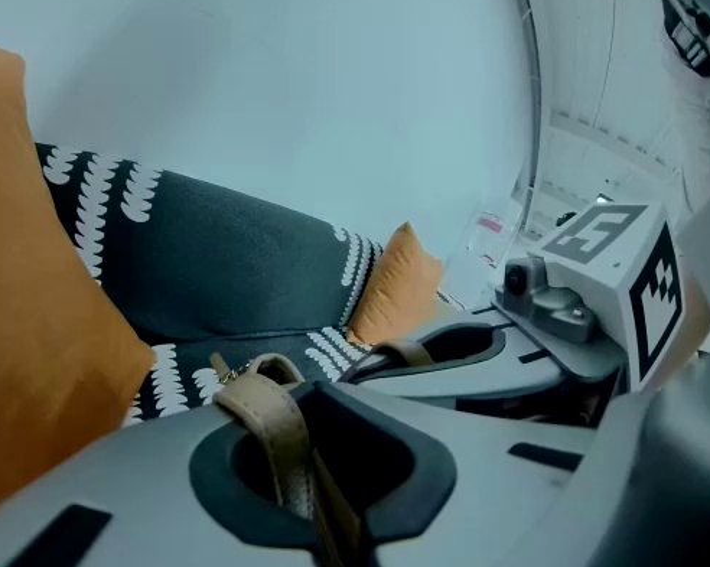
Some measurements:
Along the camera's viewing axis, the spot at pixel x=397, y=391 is 97mm out.
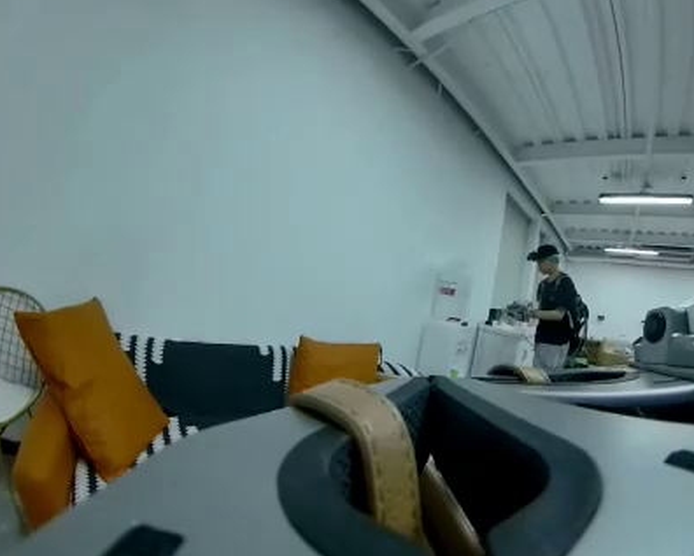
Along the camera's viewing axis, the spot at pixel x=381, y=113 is 1720mm out.
